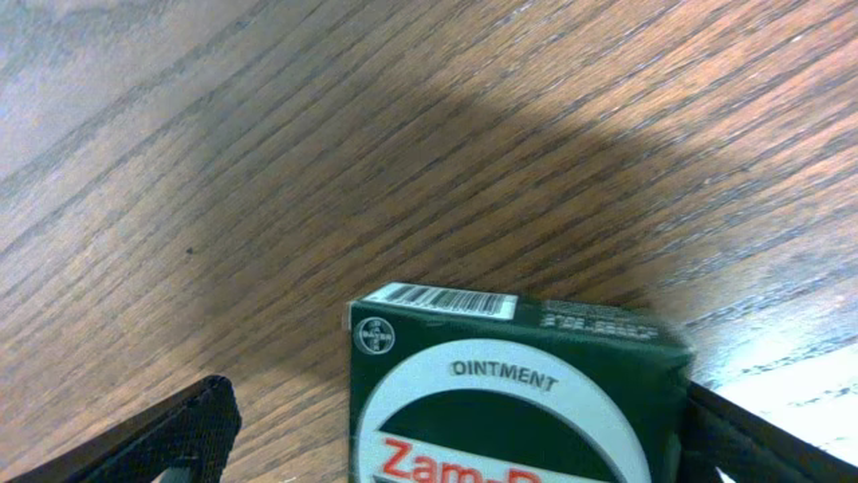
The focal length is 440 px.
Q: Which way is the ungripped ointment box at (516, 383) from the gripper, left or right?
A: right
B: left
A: A
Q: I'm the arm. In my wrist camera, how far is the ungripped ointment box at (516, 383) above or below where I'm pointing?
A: 0.6 in up.
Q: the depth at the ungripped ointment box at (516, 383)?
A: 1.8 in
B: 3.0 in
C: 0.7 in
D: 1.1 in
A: B
